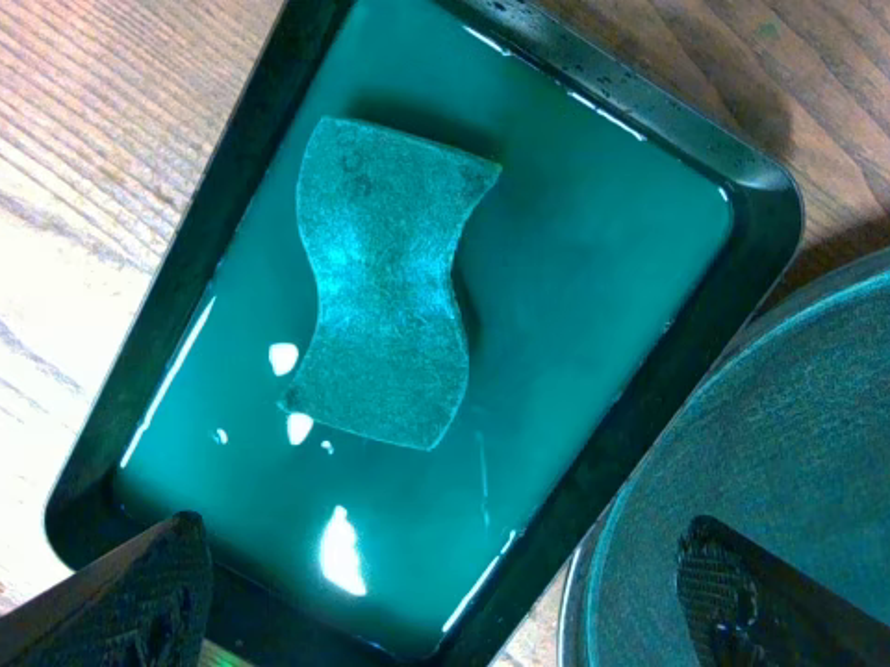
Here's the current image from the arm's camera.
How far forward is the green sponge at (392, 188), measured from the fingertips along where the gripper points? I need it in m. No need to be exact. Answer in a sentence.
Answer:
Looking down the gripper's axis, the fingertips are behind the green sponge by 0.14 meters.
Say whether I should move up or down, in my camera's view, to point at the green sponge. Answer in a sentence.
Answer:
To face the green sponge head-on, the arm should shift in its camera frame up.
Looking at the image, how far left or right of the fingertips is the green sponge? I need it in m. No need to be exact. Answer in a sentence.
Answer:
Laterally, the green sponge lies away from the gripper tips by 0.02 meters left.
